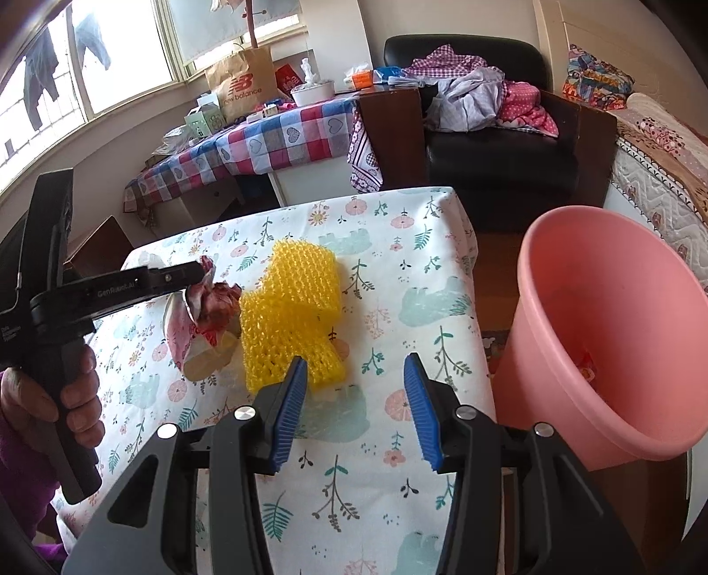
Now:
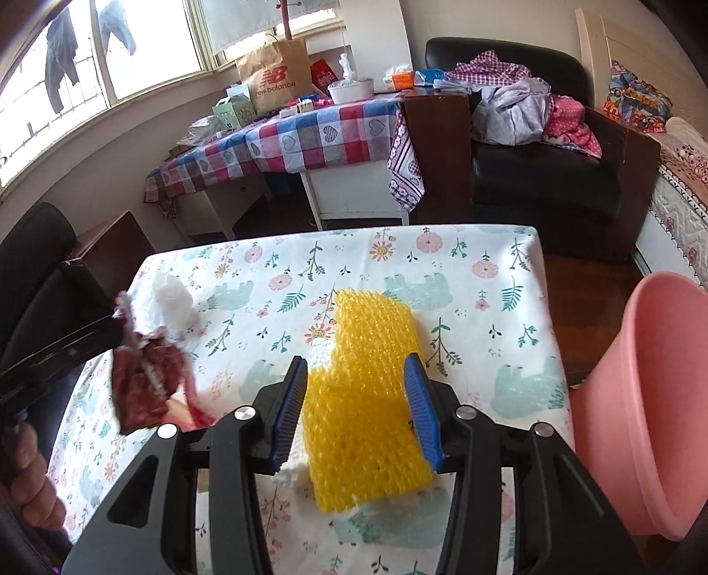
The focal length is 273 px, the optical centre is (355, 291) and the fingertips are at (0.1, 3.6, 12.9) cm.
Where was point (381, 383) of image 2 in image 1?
[298, 294]
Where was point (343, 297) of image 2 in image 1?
[278, 245]
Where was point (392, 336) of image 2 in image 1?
[312, 267]
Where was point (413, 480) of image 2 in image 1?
[326, 371]
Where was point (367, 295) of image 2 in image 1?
[297, 243]
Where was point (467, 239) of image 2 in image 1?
[388, 201]
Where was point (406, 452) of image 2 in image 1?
[320, 348]
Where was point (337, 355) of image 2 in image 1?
[267, 278]
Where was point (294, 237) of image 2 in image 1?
[251, 217]
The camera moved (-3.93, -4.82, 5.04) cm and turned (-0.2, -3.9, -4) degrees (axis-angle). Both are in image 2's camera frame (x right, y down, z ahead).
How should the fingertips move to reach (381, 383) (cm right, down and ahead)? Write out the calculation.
Same point in image 1: (298, 294)
Lens distortion: small
Without the rotation = (298, 294) rotated by (0.2, 3.9, 4) degrees = (317, 290)
Parallax in y = 290 - 383 = -93 px
Pixels from centre = 290 - 291 = -1 px
Depth = (focal length * move down - pixels from centre * move ahead) / parallax = (273 * (-4.82) - (-1) * 5.04) / (-93) = (-1315.86 - (-5.04)) / (-93) = -1310.82 / (-93) = 14.1 cm
Right of the camera: about 1.4 cm
Down from the camera: about 5.0 cm
Offset = (right, down, depth) - fingertips = (1.4, 5.0, 14.1) - (0.1, 3.6, 12.9) = (1.3, 1.4, 1.2) cm
Is that point where the fingertips would close? maybe
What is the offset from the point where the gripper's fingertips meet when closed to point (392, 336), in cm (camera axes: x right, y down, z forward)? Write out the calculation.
Same point in image 1: (312, 267)
Lens distortion: small
Without the rotation = (312, 267) rotated by (0.2, 3.9, 4) degrees = (333, 264)
Parallax in y = 264 - 336 = -72 px
Pixels from centre = 264 - 291 = -27 px
Depth = (focal length * move down - pixels from centre * move ahead) / parallax = (273 * (-4.82) - (-27) * 5.04) / (-72) = (-1315.86 - (-136.08)) / (-72) = -1179.78 / (-72) = 16.4 cm
Right of the camera = (x - centre x) * depth / focal length = (392 - 355) * 16.4 / 273 = 2.2 cm
Down from the camera = (y - centre y) * depth / focal length = (336 - 291) * 16.4 / 273 = 2.7 cm
Offset = (right, down, depth) - fingertips = (2.2, 2.7, 16.4) - (0.1, 3.6, 12.9) = (2.1, -0.9, 3.5) cm
Is that point where the fingertips would close? no
